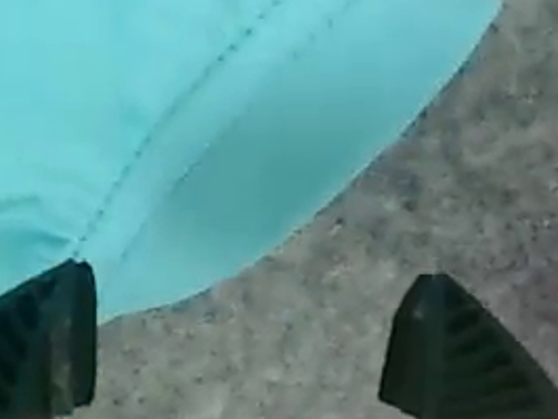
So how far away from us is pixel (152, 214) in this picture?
7.0 inches
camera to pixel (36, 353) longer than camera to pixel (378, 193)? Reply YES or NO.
NO
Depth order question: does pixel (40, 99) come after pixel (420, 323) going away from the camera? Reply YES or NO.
YES
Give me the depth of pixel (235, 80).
6.8 inches
